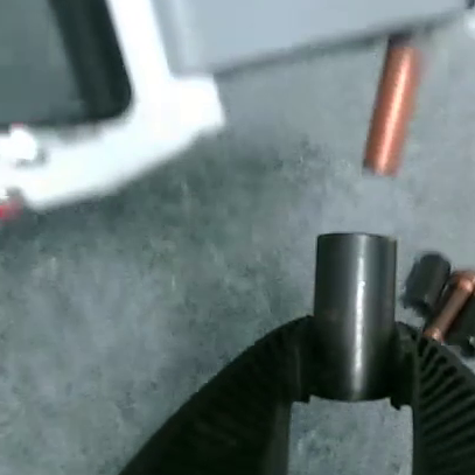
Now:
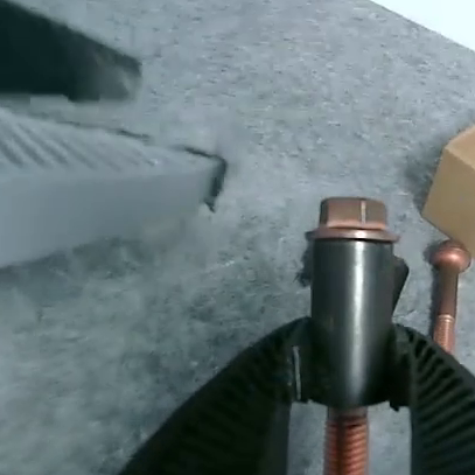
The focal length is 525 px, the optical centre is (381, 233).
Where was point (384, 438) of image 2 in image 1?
hidden
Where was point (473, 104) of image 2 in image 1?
out of view
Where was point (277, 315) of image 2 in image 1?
hidden
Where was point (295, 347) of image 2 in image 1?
on the gripper
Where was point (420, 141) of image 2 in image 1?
out of view
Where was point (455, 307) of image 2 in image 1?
out of view
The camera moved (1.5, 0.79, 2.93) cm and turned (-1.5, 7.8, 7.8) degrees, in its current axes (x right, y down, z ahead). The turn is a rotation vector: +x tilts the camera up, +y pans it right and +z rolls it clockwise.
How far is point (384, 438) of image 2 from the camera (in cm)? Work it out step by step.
In image 1: hidden, so can't triangulate
Depth by eye ≈ 21.2 cm
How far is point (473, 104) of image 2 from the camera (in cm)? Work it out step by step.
In image 1: out of view, so can't triangulate
Depth by eye ≈ 41.8 cm
